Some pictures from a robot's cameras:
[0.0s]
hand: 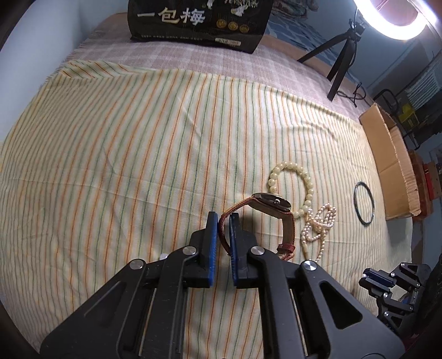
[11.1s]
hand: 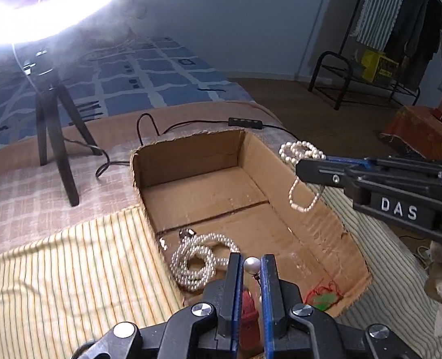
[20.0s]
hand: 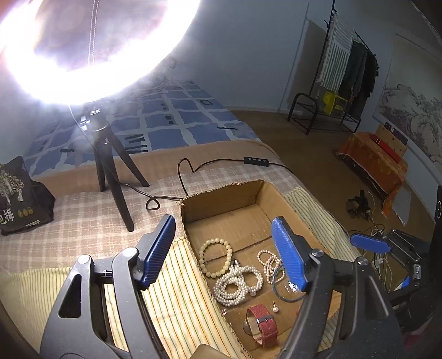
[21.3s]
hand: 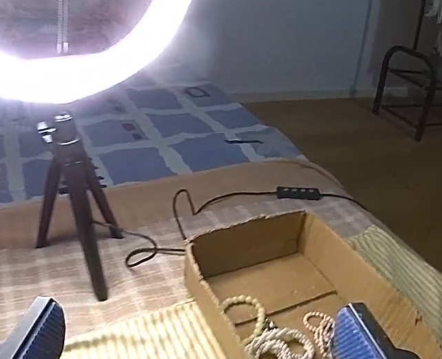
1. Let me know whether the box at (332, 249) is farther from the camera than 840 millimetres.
no
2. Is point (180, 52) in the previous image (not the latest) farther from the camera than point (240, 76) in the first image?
yes
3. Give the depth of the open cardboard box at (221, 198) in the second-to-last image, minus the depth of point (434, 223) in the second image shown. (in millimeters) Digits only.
213
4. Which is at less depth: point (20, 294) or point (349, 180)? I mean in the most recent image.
point (20, 294)
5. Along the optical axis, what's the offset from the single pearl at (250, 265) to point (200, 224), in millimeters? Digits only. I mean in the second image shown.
173
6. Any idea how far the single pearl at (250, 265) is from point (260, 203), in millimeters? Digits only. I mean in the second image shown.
214
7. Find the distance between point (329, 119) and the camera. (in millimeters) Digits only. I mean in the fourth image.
1929
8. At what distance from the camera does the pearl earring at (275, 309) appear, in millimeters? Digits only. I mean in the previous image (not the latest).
179
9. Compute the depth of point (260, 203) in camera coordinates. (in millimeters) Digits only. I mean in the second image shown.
326
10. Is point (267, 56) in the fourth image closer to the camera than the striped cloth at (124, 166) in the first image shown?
no
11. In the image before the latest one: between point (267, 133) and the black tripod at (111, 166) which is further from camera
point (267, 133)
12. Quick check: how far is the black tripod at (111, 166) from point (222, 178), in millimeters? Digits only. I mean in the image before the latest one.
240
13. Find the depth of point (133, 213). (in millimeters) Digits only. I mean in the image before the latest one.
281
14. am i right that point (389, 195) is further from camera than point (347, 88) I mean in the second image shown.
no
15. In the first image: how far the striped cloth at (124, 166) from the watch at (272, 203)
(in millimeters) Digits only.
124
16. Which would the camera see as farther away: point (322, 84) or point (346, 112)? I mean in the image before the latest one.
point (346, 112)
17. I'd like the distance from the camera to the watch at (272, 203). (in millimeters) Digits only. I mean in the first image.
120
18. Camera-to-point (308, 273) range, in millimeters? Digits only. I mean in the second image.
248
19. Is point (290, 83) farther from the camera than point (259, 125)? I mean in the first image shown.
yes
